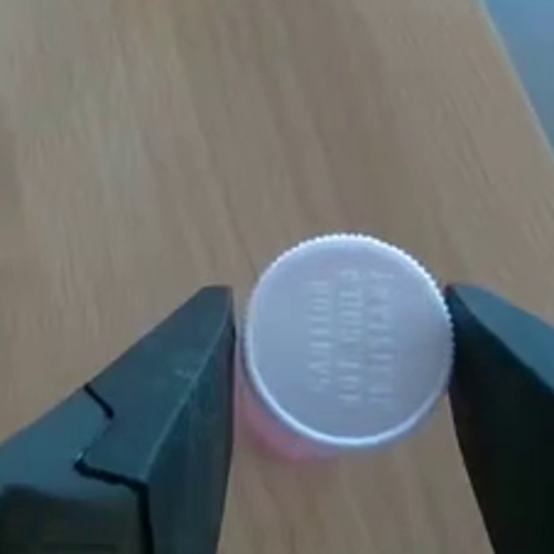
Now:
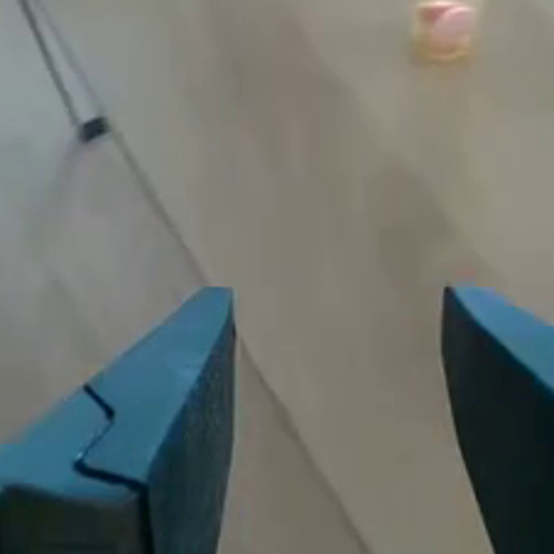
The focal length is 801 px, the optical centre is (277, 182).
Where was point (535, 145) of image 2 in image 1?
[210, 117]
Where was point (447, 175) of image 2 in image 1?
[53, 123]
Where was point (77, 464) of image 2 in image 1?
on the gripper
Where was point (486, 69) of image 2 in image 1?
out of view
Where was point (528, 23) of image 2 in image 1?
out of view
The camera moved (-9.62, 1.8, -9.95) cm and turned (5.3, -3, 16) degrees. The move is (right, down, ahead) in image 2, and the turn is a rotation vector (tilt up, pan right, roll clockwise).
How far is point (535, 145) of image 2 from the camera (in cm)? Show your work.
Match in image 1: (210, 117)
Lens distortion: small
Corrected for the turn = (210, 117) rotated by (-5.3, 3, -16) degrees = (247, 205)
Shift in x = 247 - 535 = -288 px
Pixels from centre = 247 - 277 = -30 px
Depth = (focal length · move right - pixels from centre · move ahead) / shift = (801 · (-9.62) - (-30) · (-9.95)) / (-288) = (-7705.62 - 298.5) / (-288) = -8004.12 / (-288) = 27.8 cm
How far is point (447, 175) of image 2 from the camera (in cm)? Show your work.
Match in image 1: (53, 123)
Lens distortion: small
Corrected for the turn = (53, 123) rotated by (-5.3, 3, -16) degrees = (100, 254)
Shift in x = 100 - 447 = -347 px
Pixels from centre = 100 - 277 = -177 px
Depth = (focal length · move right - pixels from centre · move ahead) / shift = (801 · (-9.62) - (-177) · (-9.95)) / (-347) = (-7705.62 - 1761.15) / (-347) = -9466.77 / (-347) = 27.3 cm
